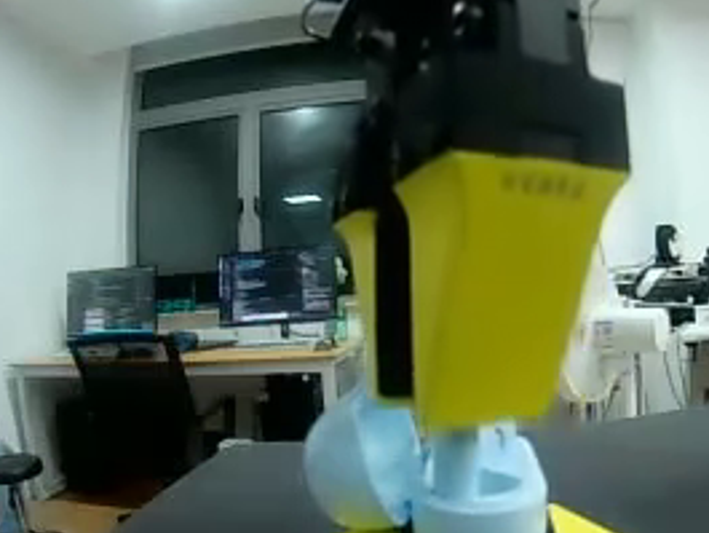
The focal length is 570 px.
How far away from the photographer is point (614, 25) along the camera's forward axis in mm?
2676

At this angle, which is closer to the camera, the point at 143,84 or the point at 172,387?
the point at 172,387

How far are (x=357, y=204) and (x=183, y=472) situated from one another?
186.4 centimetres

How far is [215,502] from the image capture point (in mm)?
477

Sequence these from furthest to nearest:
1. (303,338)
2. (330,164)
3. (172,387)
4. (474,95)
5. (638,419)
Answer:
1. (330,164)
2. (303,338)
3. (172,387)
4. (638,419)
5. (474,95)

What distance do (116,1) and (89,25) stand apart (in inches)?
11.17

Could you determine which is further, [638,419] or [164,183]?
[164,183]

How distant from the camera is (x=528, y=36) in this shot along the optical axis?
63mm

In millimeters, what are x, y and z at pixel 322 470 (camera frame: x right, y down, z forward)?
(-7, 38, 102)

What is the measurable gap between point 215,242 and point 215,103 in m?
0.819

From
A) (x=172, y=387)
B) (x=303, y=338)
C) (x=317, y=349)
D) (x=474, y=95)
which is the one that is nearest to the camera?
(x=474, y=95)

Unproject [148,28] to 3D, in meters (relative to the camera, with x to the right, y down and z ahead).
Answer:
(-1.230, -1.338, 2.870)

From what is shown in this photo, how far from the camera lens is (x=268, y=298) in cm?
248.8

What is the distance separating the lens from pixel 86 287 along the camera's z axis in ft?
8.885

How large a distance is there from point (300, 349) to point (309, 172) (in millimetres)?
1228

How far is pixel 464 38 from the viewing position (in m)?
0.066

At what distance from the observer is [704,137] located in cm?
235.7

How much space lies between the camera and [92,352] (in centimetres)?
175.2

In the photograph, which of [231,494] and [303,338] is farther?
[303,338]

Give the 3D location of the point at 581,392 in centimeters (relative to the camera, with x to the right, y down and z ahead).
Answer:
(48.3, 27.2, 111.8)

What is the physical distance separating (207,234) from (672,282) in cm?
243.4

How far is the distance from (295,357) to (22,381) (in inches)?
58.20

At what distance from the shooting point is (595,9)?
268.0 cm
